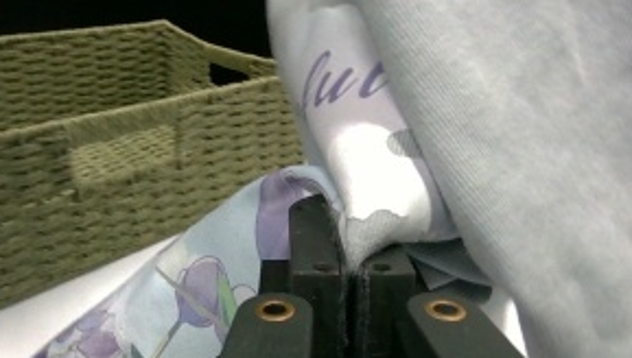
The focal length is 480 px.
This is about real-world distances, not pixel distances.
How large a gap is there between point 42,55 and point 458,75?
53.0cm

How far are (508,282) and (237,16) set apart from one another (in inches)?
52.21

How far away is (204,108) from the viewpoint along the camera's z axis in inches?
14.68

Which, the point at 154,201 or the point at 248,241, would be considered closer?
the point at 248,241

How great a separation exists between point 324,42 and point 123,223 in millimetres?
289

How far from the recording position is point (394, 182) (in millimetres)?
94

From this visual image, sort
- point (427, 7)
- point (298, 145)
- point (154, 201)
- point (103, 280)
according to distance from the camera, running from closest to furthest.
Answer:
point (427, 7), point (103, 280), point (154, 201), point (298, 145)

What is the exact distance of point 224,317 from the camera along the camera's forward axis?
12.1 centimetres

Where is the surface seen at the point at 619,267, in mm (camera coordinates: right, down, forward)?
(59, 17, 94)

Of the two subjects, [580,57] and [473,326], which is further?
[580,57]

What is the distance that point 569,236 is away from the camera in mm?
93

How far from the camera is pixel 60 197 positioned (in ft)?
1.026

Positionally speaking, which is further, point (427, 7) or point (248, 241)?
point (248, 241)

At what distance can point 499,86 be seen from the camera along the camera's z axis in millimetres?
96

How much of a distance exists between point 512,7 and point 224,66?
46.7 cm

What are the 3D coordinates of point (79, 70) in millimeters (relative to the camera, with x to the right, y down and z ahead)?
(-269, -123, 534)

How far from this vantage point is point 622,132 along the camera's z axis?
98mm

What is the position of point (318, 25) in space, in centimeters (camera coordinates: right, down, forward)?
(0.0, -3.9, 12.2)

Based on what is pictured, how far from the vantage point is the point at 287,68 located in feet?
0.438

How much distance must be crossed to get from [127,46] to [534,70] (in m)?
0.555

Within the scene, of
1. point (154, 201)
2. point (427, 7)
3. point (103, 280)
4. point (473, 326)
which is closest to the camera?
point (473, 326)

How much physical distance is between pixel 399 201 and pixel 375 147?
14 millimetres

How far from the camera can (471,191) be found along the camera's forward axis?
0.304 feet
